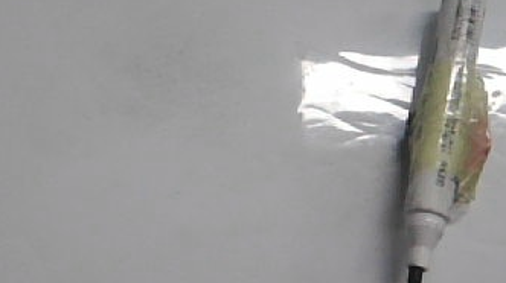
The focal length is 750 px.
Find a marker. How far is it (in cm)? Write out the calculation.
Location: (448, 116)
Edge pixels: (410, 119), (487, 124)
Apparent span = √((487 − 410)² + (124 − 119)²) = 77 px
Real span ≈ 2.7 cm
Distance from the camera = focal length × real span ÷ apparent span = 750 × 2.7 ÷ 77 = 26.3 cm
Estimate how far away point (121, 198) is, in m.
0.270
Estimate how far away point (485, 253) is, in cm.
26.8
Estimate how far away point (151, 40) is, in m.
0.293
